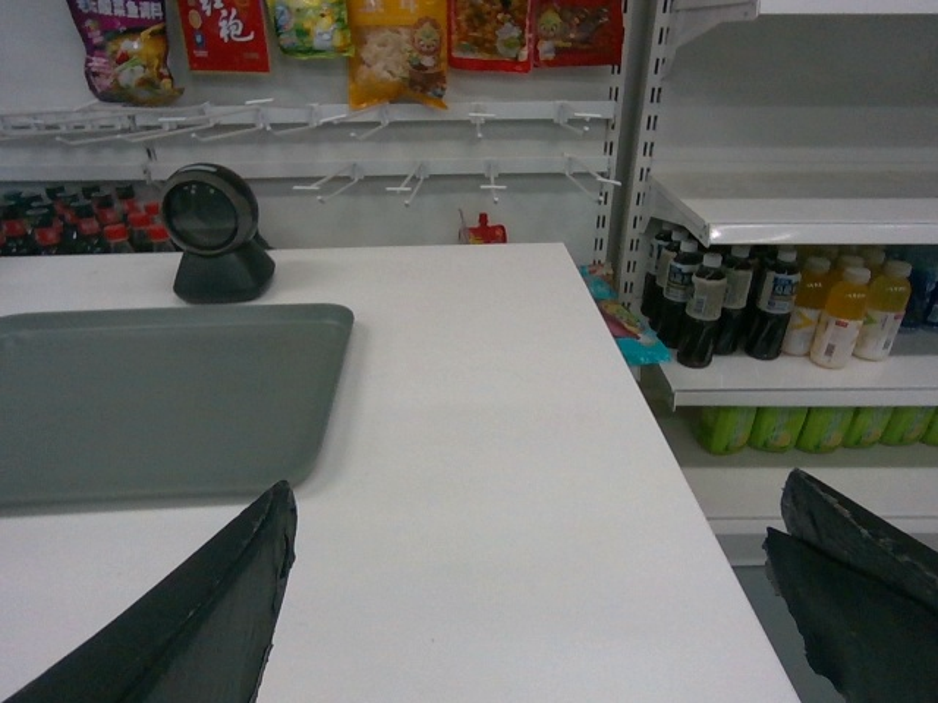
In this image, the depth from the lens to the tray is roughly 42.2 cm.
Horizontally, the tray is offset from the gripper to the left.
